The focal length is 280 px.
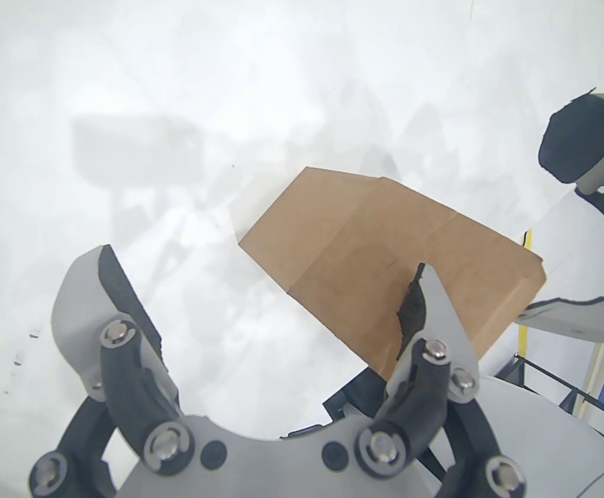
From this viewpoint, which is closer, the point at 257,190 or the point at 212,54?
the point at 212,54

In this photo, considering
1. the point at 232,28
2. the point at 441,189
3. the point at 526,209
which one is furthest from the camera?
the point at 526,209

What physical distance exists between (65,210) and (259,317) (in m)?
0.158

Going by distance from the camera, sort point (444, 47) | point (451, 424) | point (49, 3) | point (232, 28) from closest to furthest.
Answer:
point (451, 424), point (49, 3), point (232, 28), point (444, 47)

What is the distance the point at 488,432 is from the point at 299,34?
22.3 cm

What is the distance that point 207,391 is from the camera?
0.783 ft

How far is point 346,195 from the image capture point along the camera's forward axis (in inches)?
6.72

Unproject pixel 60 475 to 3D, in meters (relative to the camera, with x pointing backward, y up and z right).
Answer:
(-0.054, -0.052, -0.055)

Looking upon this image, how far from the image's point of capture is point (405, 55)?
23.0 cm

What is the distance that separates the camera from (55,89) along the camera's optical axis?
0.425ft

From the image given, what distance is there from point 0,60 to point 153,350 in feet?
0.537

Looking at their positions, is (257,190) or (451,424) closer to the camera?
(451,424)

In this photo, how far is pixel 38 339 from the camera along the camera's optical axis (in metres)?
0.159

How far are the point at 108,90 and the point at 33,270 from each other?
0.368 feet

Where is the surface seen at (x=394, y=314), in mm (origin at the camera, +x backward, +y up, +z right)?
(-131, -30, 42)

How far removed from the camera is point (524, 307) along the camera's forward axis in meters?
0.123

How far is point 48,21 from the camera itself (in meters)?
0.120

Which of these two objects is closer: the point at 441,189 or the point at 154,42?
the point at 154,42

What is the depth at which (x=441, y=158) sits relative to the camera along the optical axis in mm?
289

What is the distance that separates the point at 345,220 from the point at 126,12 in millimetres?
160

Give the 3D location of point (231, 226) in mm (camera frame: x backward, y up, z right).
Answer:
(-201, 16, -51)

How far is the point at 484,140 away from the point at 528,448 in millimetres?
368

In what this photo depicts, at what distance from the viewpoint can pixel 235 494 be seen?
0.049m
